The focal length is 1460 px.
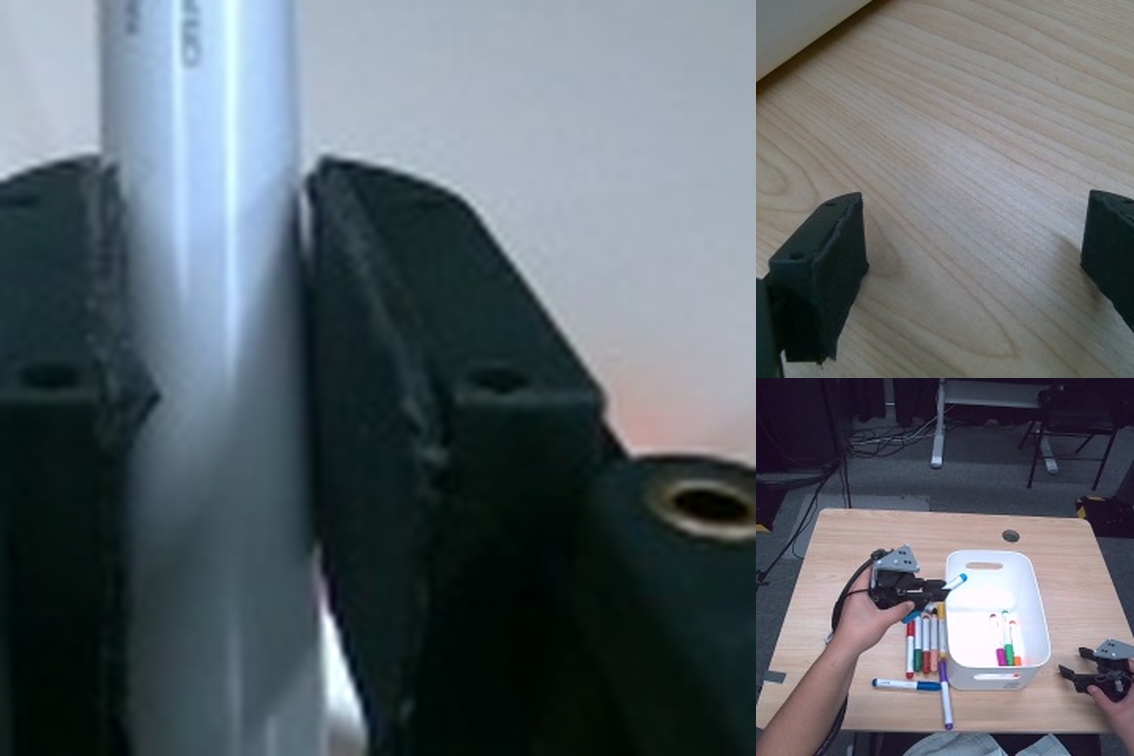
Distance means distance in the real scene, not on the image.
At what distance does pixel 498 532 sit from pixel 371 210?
30 mm

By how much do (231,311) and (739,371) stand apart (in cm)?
23.0

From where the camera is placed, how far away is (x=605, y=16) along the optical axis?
28.3 centimetres

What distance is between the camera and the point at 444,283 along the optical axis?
3.83 inches

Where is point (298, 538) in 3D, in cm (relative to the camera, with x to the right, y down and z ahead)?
(-0.6, 1.2, 10.7)

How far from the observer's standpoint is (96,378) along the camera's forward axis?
8.4 cm

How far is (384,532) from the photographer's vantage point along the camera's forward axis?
93mm

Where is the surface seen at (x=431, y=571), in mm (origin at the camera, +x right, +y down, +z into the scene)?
(3, 11, 87)

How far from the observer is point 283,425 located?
10.9 cm

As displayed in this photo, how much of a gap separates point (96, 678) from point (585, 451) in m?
0.032

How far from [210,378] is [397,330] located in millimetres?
19

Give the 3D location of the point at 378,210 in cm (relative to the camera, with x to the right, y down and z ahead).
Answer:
(0.0, -1.2, 10.7)

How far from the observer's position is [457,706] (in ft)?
0.297

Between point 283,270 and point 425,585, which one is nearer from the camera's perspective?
point 425,585

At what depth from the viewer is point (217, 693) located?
0.332 feet

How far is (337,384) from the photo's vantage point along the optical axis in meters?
0.103

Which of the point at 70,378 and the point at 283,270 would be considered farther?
the point at 283,270

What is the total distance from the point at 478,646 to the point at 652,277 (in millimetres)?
235

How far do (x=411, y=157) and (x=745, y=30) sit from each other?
0.073 meters

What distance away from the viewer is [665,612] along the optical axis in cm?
7.3
